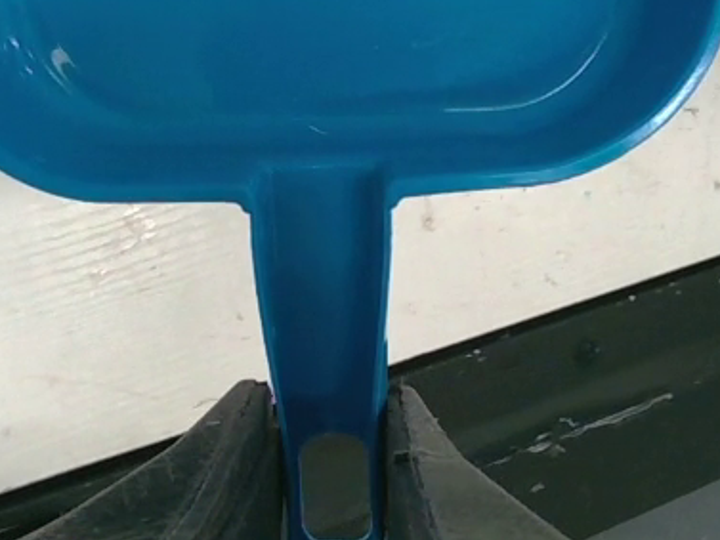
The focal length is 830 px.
### Would you say pixel (419, 458) lies more than 150 millimeters from where the camera is? (yes/no)
no

### How far is pixel (176, 317) away from pixel (419, 458)? Report lengths in mm.
227 millimeters

### Depth of pixel (178, 279) from the viewer? Report lengths in mm.
312 millimeters

### camera distance: pixel (663, 451) less than pixel (113, 142)? (yes/no)
no

### I'm trying to figure out if pixel (20, 386) or pixel (508, 25) is closer to the camera. Which?
pixel (508, 25)

